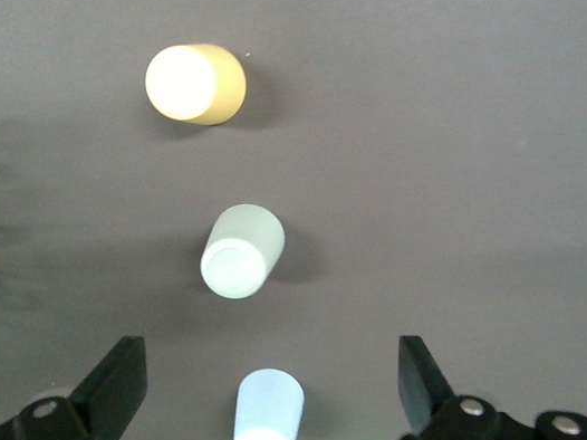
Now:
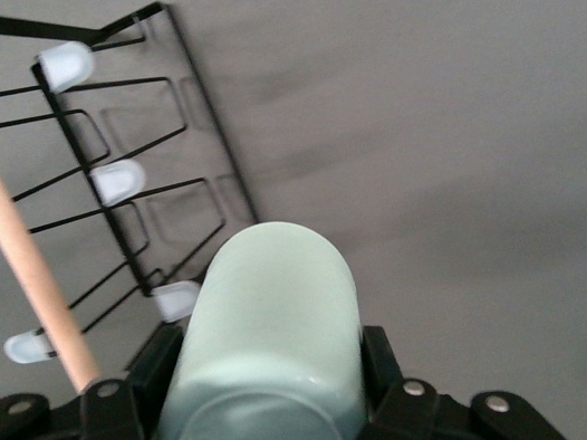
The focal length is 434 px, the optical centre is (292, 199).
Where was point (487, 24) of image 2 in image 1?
[155, 171]
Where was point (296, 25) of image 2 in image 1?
[20, 134]
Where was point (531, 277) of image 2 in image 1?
[176, 355]
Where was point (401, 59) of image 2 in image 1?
[93, 179]
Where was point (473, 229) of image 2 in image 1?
[136, 311]
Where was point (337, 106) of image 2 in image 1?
[44, 200]
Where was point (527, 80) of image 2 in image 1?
[180, 216]
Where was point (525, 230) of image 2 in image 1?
[173, 320]
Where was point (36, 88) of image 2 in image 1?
out of view
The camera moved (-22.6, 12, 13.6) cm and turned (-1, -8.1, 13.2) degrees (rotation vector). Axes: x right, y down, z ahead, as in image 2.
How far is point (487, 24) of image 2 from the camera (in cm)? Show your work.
Same point in image 1: (155, 171)
Lens distortion: small
Corrected for the turn = (155, 171) rotated by (1, 8.1, -13.2) degrees = (216, 189)
Shift in x = 216 - 487 = -271 px
Pixels from centre = 216 - 292 = -76 px
Depth = (focal length * move right - pixels from centre * move ahead) / shift = (434 * (-22.6) - (-76) * 13.6) / (-271) = (-9808.4 - (-1033.6)) / (-271) = -8774.8 / (-271) = 32.4 cm
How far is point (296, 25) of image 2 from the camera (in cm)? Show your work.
Same point in image 1: (20, 134)
Lens distortion: small
Corrected for the turn = (20, 134) rotated by (1, 8.1, -13.2) degrees = (91, 184)
Shift in x = 91 - 296 = -205 px
Pixels from centre = 91 - 292 = -201 px
Depth = (focal length * move right - pixels from centre * move ahead) / shift = (434 * (-22.6) - (-201) * 13.6) / (-205) = (-9808.4 - (-2733.6)) / (-205) = -7074.8 / (-205) = 34.5 cm
